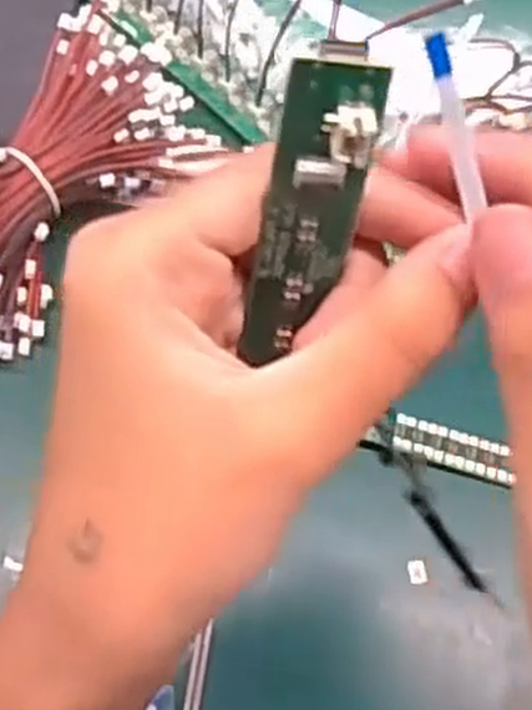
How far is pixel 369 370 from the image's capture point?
17.7 centimetres

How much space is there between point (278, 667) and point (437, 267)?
14.51 inches

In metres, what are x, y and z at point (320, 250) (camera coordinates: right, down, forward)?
(0.011, -0.020, 0.190)

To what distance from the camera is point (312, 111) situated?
0.545 ft

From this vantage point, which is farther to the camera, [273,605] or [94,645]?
[273,605]

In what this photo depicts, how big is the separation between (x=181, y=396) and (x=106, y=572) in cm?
3.4

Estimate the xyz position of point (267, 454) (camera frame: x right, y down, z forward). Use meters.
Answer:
(0.000, 0.017, 0.178)

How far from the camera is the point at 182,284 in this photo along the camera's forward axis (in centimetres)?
18.0

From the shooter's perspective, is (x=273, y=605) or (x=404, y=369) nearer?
(x=404, y=369)

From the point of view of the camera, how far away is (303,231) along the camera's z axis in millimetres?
186

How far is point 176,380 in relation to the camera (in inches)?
7.01

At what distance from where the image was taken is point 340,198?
0.590 feet

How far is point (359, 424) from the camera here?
18.0 centimetres

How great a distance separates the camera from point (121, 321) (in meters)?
0.18

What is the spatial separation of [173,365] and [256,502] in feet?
0.09

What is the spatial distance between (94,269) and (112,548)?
0.05 m

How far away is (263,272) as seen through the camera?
0.635 feet

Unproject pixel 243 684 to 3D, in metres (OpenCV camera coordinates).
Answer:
(-0.012, 0.162, 0.508)

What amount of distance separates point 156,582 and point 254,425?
33mm

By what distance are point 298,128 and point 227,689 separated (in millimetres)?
396

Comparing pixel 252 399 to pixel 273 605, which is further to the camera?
pixel 273 605
